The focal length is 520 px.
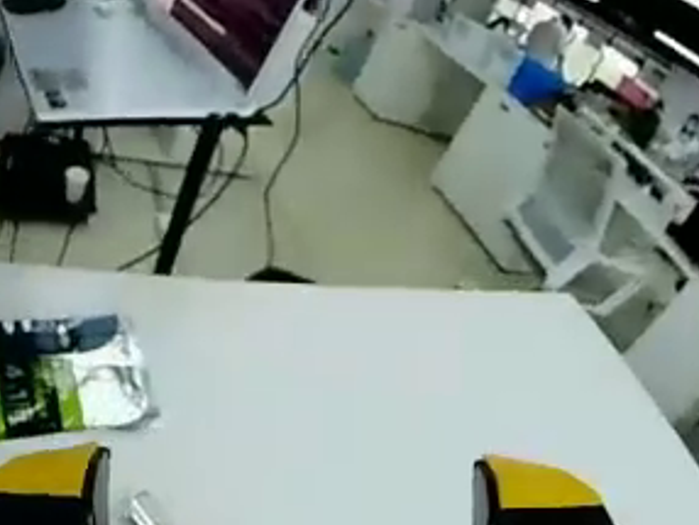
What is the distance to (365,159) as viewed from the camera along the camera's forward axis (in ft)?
9.661

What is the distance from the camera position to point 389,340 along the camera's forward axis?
60.0cm

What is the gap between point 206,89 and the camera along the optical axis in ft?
1.821

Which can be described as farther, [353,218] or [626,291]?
[353,218]

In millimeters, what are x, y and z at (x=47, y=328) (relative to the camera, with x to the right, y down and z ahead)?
(-250, 60, 379)

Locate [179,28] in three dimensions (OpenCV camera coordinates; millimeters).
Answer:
(-223, -316, 618)

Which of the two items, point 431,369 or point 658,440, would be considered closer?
point 431,369

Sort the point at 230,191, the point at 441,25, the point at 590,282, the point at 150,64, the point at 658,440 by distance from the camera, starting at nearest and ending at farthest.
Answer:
the point at 150,64 → the point at 658,440 → the point at 590,282 → the point at 230,191 → the point at 441,25

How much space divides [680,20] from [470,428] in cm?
529.3

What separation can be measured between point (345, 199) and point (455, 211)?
809 mm

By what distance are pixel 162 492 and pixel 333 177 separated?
2327mm

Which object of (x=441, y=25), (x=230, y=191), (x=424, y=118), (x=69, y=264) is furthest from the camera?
(x=424, y=118)

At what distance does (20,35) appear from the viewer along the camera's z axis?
0.483 meters

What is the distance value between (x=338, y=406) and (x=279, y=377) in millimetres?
64

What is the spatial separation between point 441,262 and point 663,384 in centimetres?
119.7

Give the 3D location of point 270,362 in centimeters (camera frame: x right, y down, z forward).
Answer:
(-7.4, 9.7, 48.6)

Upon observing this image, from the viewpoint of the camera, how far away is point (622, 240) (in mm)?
2205

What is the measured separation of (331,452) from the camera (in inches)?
17.34

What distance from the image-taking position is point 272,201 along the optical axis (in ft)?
7.013

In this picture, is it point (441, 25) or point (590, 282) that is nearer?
point (590, 282)

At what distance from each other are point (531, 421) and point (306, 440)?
32.4 centimetres

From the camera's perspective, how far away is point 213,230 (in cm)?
180.4

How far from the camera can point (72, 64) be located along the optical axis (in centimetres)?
47.6
